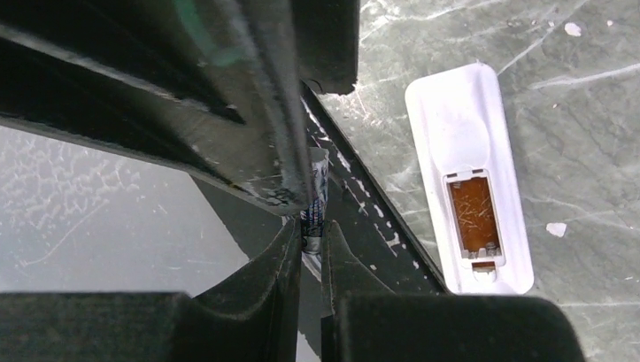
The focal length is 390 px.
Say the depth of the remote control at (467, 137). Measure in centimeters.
20.2 cm.
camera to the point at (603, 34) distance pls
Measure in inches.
7.2 in.
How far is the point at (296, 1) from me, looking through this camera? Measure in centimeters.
10.5 cm.
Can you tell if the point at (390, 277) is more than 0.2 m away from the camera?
Yes.
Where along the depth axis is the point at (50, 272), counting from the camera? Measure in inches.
17.1 in.
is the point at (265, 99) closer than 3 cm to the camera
No.
